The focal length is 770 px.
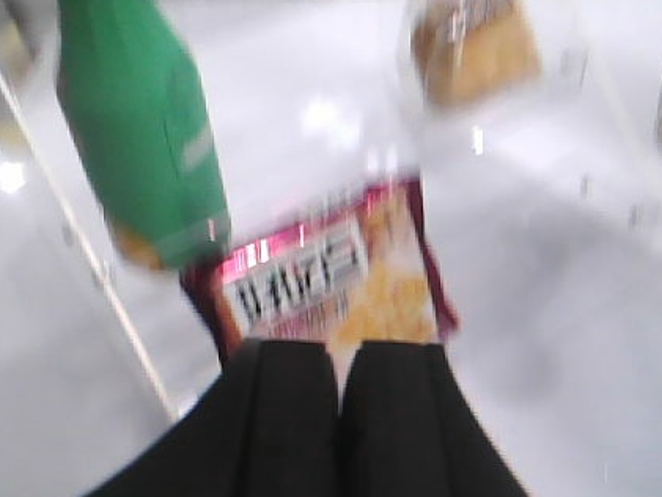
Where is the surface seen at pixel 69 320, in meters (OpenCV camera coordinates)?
(-0.180, 0.049, 0.540)

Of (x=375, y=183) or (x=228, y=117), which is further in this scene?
(x=228, y=117)

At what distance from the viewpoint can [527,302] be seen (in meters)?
0.517

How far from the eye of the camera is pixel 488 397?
466mm

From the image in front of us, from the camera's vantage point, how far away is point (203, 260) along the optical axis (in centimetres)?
39.6

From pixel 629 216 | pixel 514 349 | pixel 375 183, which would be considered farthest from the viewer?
pixel 629 216

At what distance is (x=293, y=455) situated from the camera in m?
0.088

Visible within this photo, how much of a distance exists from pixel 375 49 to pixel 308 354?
0.694 meters

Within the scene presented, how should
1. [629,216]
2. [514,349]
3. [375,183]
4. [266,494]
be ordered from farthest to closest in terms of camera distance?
[629,216], [514,349], [375,183], [266,494]

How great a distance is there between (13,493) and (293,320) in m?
0.194

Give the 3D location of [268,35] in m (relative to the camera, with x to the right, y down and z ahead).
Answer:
(-0.066, -0.224, 0.806)

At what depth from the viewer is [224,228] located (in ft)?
1.354

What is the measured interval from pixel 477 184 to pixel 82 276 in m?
0.309

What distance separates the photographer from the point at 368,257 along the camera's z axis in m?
0.417

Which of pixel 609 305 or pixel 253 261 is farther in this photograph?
pixel 609 305

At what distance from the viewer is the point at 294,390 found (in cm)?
10.1

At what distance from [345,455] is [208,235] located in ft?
1.048

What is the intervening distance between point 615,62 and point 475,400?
41.1 centimetres

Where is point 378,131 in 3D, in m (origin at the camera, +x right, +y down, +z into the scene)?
(0.041, -0.102, 0.666)

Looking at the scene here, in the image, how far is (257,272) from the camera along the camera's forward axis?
385 mm

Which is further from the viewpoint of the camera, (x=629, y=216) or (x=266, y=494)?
(x=629, y=216)

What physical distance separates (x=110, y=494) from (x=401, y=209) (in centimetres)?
35.5

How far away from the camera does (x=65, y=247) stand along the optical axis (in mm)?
595
